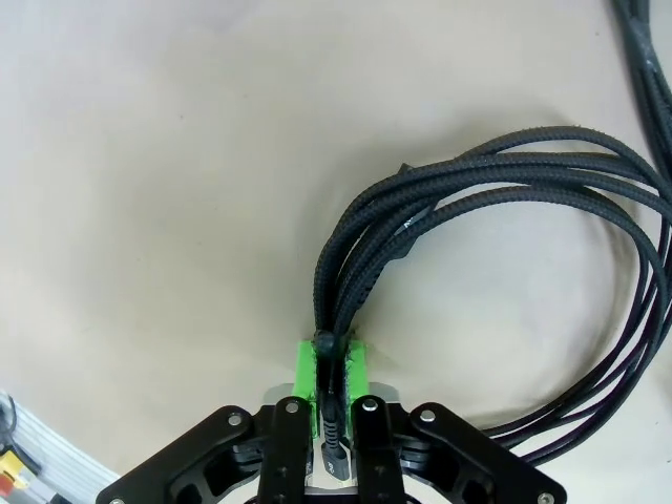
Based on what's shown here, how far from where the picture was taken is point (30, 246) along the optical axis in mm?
149

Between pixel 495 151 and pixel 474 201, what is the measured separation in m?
0.02

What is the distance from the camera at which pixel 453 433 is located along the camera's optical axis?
0.09m

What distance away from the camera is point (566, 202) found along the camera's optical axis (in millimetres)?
111

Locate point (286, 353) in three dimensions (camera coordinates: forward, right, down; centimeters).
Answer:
(16.4, -2.2, 4.1)

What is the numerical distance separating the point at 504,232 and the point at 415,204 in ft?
0.15

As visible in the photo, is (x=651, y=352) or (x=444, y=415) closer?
(x=444, y=415)

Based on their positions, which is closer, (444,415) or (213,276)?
(444,415)

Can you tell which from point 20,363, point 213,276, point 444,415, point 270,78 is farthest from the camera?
point 20,363

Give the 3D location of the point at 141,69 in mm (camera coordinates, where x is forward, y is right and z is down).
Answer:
(119, -74, -72)

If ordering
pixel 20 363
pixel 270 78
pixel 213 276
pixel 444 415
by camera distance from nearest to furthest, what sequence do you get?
pixel 444 415 < pixel 270 78 < pixel 213 276 < pixel 20 363

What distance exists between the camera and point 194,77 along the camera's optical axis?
120 mm

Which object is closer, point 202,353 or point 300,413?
point 300,413

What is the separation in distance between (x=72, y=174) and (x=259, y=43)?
0.320 feet

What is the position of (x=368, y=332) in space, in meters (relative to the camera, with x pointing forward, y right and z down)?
(0.157, 0.014, 0.030)

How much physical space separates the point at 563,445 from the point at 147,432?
0.24 meters

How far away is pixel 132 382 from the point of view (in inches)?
7.00

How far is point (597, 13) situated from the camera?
100 mm

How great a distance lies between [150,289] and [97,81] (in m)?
0.09

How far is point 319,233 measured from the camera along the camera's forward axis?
142 millimetres

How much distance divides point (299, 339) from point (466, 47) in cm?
13.3

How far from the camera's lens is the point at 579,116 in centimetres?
11.8

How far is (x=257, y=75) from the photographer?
12.0 centimetres
